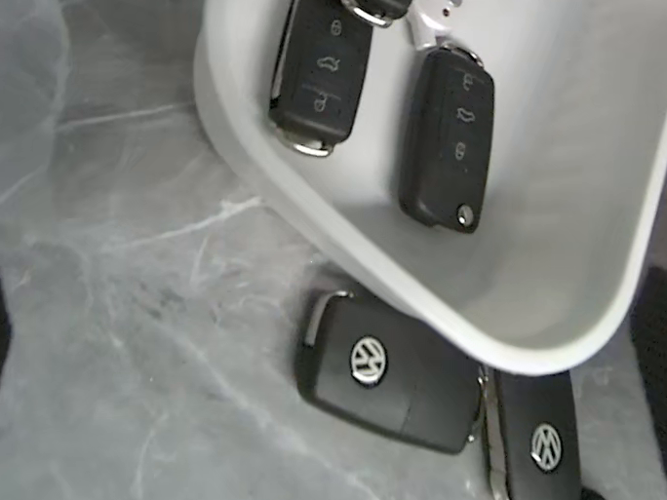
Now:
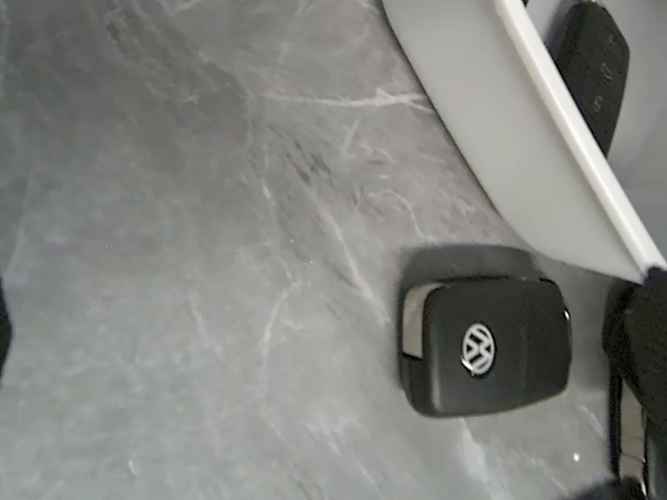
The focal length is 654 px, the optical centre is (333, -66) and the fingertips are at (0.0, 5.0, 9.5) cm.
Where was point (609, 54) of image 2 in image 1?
[466, 96]
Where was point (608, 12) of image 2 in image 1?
[464, 49]
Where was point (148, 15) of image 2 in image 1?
out of view
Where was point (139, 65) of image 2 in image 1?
out of view
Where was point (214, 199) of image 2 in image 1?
[61, 367]
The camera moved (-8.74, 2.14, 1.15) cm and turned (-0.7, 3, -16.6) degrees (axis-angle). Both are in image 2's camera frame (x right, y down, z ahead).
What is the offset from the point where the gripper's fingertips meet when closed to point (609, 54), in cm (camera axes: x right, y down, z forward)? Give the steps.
In image 1: (466, 96)
Lens distortion: small
Without the rotation = (466, 96) rotated by (0.7, -3, 16.6) degrees = (381, 112)
Disparity in x = 381 - 609 = -228 px
Pixels from centre = 381 - 333 = 48 px
Depth = (focal length × move right - pixels from centre × move ahead) / disparity = (654 × (-8.74) - 48 × 1.15) / (-228) = (-5715.96 - 55.2) / (-228) = -5771.16 / (-228) = 25.3 cm
Right of the camera ≈ 10.8 cm
Down from the camera ≈ 4.4 cm
Offset = (right, down, depth) - fingertips = (10.8, 4.4, 25.3) - (0.0, 5.0, 9.5) = (10.8, -0.6, 15.8) cm
Between the fingers? no
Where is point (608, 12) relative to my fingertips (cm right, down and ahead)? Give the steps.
In image 1: (464, 49)
Lens distortion: small
Without the rotation = (464, 49) rotated by (0.7, -3, 16.6) degrees = (392, 67)
Disparity in x = 392 - 608 = -216 px
Pixels from centre = 392 - 333 = 59 px
Depth = (focal length × move right - pixels from centre × move ahead) / disparity = (654 × (-8.74) - 59 × 1.15) / (-216) = (-5715.96 - 67.85) / (-216) = -5783.81 / (-216) = 26.8 cm
Right of the camera ≈ 11.3 cm
Down from the camera ≈ 3.0 cm
Offset = (right, down, depth) - fingertips = (11.3, 3.0, 26.8) - (0.0, 5.0, 9.5) = (11.3, -2.0, 17.3) cm
Between the fingers? no
